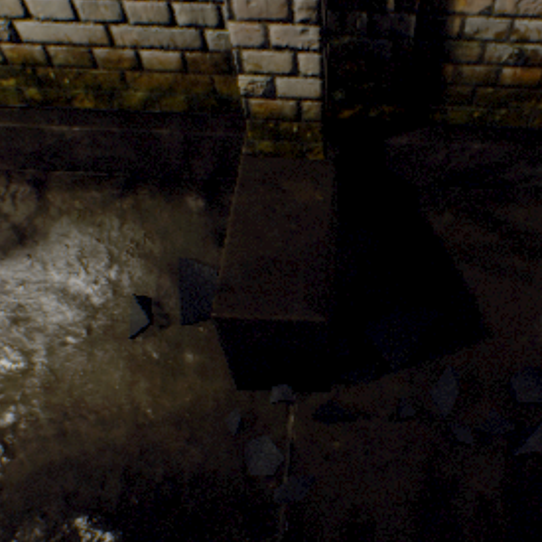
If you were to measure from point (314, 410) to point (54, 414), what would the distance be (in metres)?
0.95

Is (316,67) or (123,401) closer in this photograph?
(316,67)

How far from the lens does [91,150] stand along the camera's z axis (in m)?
2.60

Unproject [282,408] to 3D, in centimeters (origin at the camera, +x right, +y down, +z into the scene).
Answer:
(6, 52, 235)

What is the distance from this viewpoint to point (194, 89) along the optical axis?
7.92 ft

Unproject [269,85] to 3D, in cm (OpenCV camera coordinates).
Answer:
(1, -59, 207)

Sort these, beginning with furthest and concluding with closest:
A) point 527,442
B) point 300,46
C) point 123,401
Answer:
1. point 123,401
2. point 527,442
3. point 300,46

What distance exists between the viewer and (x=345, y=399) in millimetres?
2332

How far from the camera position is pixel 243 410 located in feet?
7.76

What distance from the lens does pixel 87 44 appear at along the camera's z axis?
2325 mm

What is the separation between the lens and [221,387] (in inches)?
95.1

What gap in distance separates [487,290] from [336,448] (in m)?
0.84

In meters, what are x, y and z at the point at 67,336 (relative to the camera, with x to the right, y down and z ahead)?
(-0.75, 0.26, 2.58)

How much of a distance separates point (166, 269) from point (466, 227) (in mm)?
1188

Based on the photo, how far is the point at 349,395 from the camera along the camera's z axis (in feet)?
7.67

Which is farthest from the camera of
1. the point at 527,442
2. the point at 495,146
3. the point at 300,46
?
the point at 495,146

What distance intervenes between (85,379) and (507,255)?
1.68 m

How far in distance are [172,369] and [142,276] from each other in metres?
0.39

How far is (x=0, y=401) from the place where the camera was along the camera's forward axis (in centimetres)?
251

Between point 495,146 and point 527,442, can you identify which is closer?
point 527,442

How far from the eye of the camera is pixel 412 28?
2.05 m

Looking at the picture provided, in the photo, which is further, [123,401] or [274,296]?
[123,401]

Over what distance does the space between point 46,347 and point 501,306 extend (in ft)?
5.77
